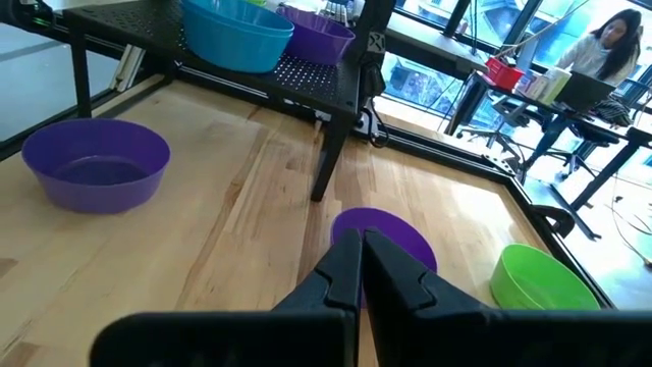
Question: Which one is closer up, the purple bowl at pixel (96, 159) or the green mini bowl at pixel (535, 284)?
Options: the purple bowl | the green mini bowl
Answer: the purple bowl

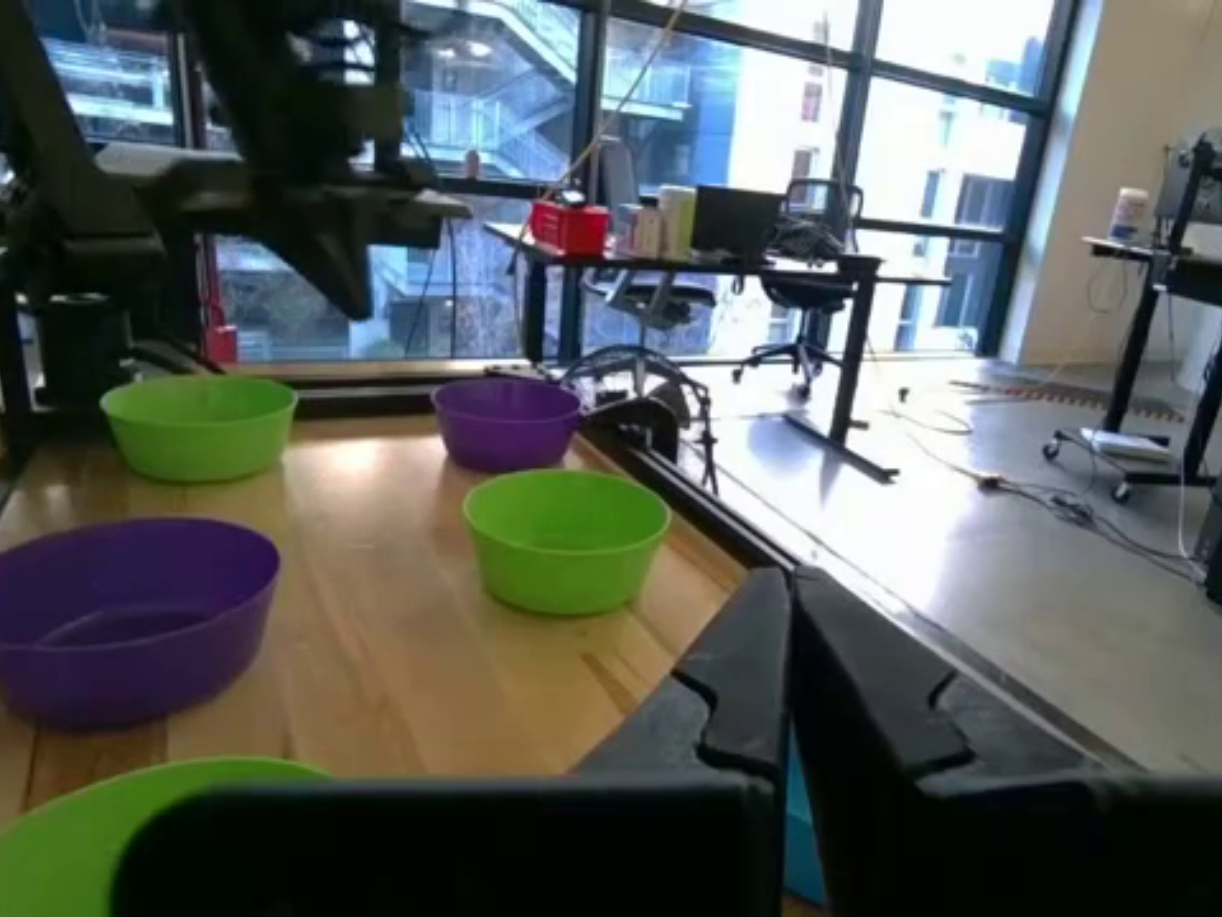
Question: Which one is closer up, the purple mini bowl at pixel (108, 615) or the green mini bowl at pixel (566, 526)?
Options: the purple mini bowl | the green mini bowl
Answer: the purple mini bowl

